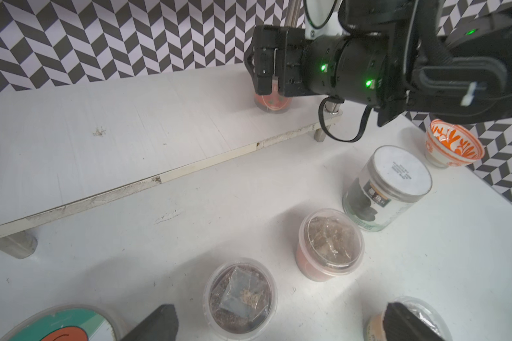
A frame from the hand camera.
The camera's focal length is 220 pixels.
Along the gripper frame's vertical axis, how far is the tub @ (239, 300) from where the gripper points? down: 0.094 metres
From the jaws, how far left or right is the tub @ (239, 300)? left: 0.029 metres
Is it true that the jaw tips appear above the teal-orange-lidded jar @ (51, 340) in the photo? yes
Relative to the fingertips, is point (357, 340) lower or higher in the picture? lower
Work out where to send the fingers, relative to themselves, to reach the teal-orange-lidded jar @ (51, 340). left: 0.147 metres, down: 0.064 metres and forward: 0.024 metres
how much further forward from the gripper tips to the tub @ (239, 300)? 0.074 metres
